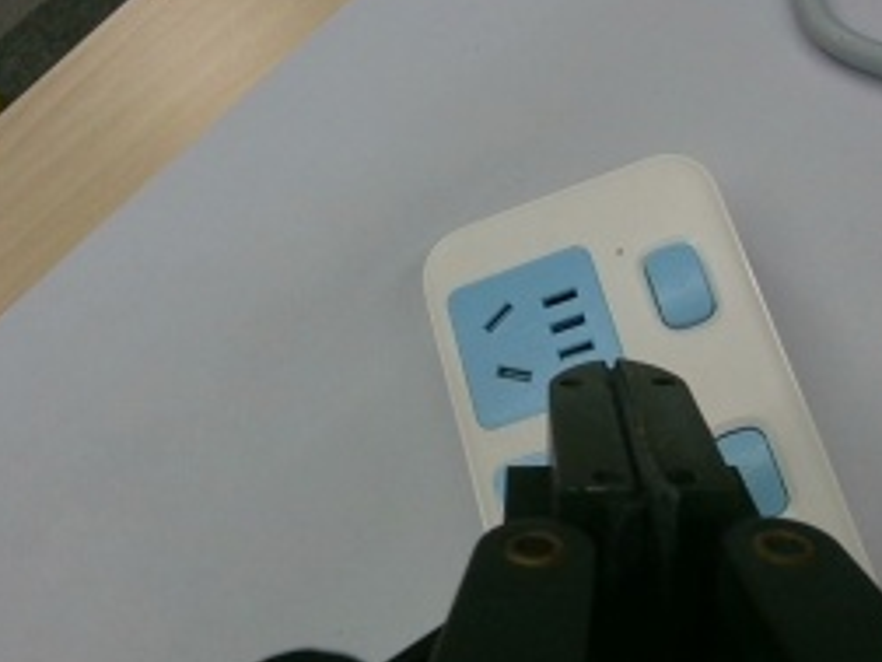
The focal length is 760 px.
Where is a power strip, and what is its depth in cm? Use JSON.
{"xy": [603, 274], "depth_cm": 16.8}
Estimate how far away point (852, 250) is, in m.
0.189
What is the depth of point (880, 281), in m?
0.185
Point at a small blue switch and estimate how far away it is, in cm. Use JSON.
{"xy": [677, 267], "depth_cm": 16.3}
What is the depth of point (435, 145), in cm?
22.2
